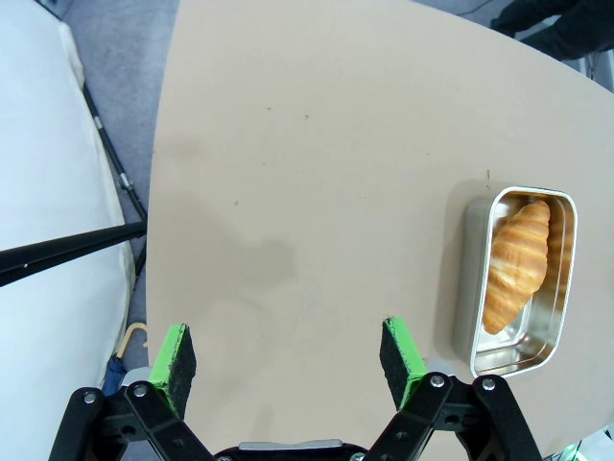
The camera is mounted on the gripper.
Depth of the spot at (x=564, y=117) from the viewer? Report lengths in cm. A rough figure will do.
33 centimeters
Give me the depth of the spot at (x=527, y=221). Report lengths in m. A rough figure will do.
0.30 meters
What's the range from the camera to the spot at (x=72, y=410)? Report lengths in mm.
75 millimeters
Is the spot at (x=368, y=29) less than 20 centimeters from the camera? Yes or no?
no
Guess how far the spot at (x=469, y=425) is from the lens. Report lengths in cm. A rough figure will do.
9 centimeters
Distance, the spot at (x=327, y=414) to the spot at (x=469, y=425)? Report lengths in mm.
270 millimeters
